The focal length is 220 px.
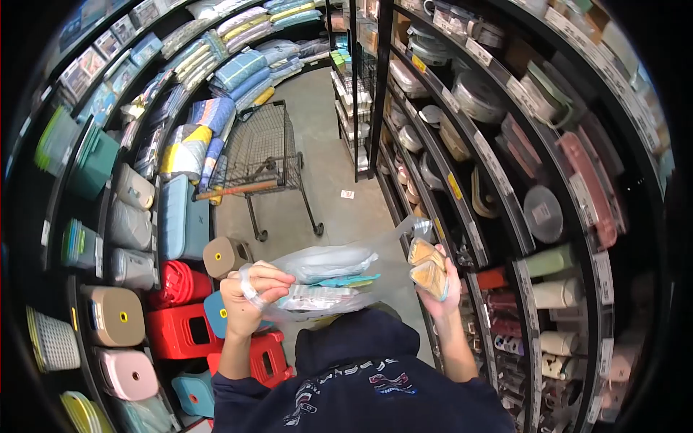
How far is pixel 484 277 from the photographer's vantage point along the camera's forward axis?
646 mm

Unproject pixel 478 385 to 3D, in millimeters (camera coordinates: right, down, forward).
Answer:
(281, 333, 305)

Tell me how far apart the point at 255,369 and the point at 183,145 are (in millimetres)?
1802

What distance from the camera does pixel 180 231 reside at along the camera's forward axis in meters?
1.23

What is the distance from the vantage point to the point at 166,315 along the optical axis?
882 mm

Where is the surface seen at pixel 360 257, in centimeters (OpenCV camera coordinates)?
(5.0, 9.4, 64.1)

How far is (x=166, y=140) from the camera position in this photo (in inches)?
52.91

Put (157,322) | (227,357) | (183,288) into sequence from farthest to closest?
1. (183,288)
2. (157,322)
3. (227,357)

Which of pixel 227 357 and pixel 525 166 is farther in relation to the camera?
pixel 525 166

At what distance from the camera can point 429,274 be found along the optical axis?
0.34m

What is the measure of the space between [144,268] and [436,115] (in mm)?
1706

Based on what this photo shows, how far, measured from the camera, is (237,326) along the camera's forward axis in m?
0.25

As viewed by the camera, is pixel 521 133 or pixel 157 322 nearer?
pixel 521 133

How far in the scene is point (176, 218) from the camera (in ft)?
4.12

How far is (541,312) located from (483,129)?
54.0cm

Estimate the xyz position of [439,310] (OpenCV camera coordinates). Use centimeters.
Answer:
(18.9, 16.8, 38.4)

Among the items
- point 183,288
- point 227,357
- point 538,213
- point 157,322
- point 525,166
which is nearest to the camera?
point 227,357

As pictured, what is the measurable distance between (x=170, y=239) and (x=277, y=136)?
113.2 centimetres

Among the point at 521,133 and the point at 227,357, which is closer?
the point at 227,357

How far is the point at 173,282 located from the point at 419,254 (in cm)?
144.5

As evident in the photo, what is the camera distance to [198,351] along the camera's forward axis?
0.93 meters

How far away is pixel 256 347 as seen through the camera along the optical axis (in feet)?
3.59

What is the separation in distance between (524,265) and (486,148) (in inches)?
12.46
